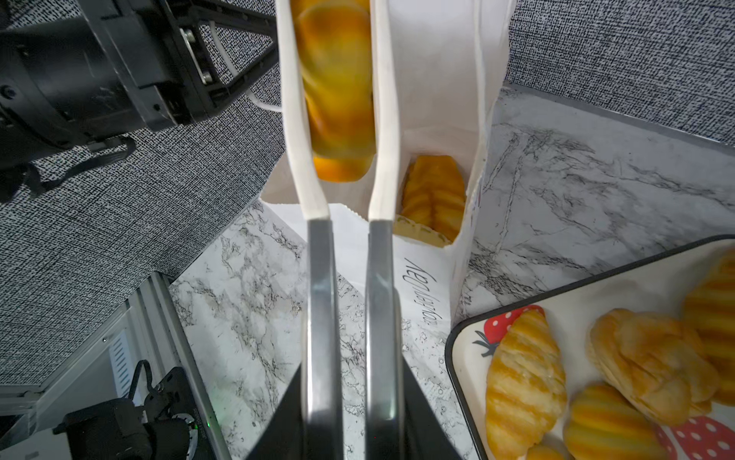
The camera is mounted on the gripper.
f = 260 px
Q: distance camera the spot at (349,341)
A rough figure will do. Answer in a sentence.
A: The distance between the camera and the spot at (349,341) comes out to 363 mm.
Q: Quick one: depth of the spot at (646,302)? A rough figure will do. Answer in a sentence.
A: From the viewpoint of this photo, the spot at (646,302) is 278 mm away.
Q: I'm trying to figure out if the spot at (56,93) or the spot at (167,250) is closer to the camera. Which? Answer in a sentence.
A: Between the spot at (56,93) and the spot at (167,250), the one more in the foreground is the spot at (56,93).
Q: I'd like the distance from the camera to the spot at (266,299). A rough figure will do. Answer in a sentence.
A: In camera coordinates, the spot at (266,299) has a depth of 434 mm.
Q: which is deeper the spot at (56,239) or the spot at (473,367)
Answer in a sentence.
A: Of the spot at (56,239) and the spot at (473,367), the more distant from the viewpoint is the spot at (56,239).
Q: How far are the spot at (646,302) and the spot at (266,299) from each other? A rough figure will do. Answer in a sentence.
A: Going straight from the spot at (646,302) to the spot at (266,299) covers 494 mm.
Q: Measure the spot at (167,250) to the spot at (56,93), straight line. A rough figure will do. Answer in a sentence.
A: Between the spot at (167,250) and the spot at (56,93), the distance is 500 mm.
